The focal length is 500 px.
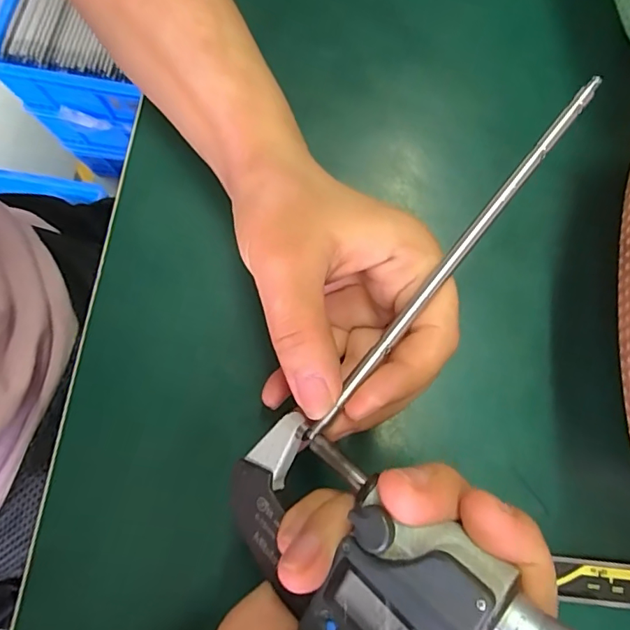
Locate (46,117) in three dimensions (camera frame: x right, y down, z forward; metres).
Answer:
(-0.450, -0.339, 0.887)

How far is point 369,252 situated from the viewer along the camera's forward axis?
0.176 m

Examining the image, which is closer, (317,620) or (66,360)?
(317,620)

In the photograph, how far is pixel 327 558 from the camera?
0.144 metres

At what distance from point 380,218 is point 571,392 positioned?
0.129 meters

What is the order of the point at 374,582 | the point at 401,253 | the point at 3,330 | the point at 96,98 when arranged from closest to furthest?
the point at 374,582
the point at 401,253
the point at 3,330
the point at 96,98

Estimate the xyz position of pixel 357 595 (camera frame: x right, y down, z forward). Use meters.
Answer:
(0.013, 0.078, 0.142)

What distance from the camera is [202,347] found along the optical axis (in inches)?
9.85

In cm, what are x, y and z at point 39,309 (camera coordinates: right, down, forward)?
(-16.8, -0.5, 32.9)

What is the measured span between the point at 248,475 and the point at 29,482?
206 millimetres

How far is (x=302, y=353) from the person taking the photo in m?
0.164

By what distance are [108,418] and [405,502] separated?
0.532 ft

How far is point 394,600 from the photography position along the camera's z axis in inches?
5.25

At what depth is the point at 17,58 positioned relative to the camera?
0.777 m

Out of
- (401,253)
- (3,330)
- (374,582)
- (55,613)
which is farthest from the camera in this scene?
(3,330)

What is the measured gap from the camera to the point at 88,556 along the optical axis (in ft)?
0.762

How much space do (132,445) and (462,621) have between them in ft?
0.565

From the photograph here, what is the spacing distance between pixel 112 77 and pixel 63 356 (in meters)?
0.581

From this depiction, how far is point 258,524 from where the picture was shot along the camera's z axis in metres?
0.177

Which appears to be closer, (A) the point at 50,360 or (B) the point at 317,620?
(B) the point at 317,620

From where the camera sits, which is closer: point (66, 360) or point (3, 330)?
point (3, 330)

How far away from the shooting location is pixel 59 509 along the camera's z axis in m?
0.236

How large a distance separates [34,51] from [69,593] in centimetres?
80.8
